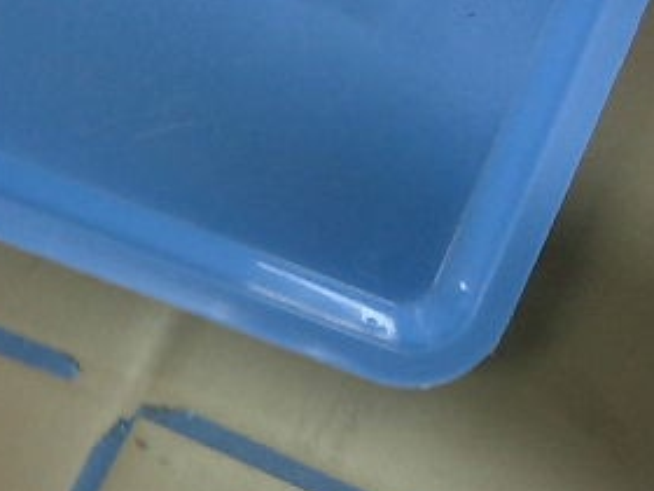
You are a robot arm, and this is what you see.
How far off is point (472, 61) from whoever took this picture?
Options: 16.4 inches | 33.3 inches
16.4 inches
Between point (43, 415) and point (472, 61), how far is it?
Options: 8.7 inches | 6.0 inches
8.7 inches
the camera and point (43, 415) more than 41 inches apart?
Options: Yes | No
No
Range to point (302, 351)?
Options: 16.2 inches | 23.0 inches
16.2 inches
